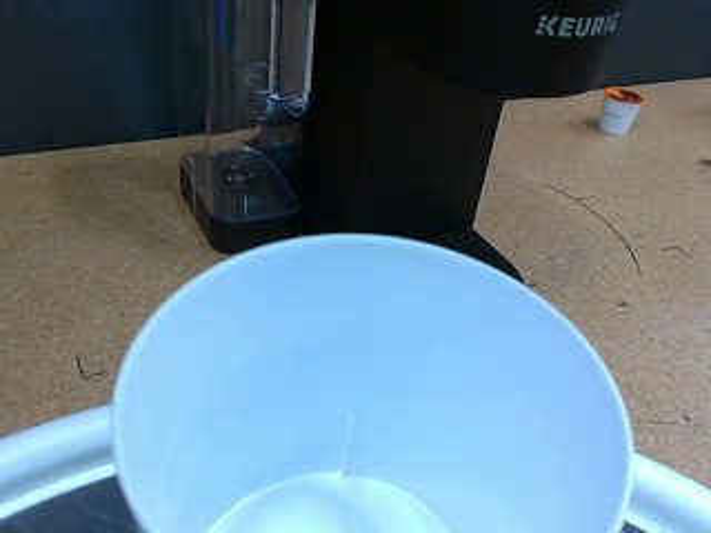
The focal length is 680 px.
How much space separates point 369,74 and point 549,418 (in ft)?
1.152

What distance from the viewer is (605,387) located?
4.08 inches

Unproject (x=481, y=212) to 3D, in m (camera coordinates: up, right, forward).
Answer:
(0.051, 0.109, 0.648)

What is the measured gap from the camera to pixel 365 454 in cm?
15.4

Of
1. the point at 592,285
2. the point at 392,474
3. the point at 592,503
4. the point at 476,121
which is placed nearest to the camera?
the point at 592,503

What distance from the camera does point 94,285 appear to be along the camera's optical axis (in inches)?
19.67

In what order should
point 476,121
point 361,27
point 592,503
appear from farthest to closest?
point 476,121 → point 361,27 → point 592,503

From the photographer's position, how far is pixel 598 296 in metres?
0.560

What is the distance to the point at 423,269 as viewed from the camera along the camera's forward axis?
12.5 centimetres

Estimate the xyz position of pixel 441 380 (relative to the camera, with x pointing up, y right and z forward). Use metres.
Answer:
(-0.023, 0.015, 0.135)

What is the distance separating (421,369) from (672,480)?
0.287ft

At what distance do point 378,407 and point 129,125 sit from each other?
0.604 metres

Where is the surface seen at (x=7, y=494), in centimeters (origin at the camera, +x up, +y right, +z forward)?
(-5.3, -8.3, 15.9)

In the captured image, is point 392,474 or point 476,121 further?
point 476,121

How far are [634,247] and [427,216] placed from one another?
222mm

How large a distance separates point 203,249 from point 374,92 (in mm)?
202

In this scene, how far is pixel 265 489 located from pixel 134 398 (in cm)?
6.6

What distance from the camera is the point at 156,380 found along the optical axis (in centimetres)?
10.4

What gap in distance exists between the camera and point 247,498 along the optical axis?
0.151 metres

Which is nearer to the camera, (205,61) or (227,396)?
(227,396)

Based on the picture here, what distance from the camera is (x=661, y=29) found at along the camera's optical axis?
37.23 inches

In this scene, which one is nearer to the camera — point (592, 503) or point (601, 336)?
point (592, 503)

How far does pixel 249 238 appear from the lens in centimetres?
54.4
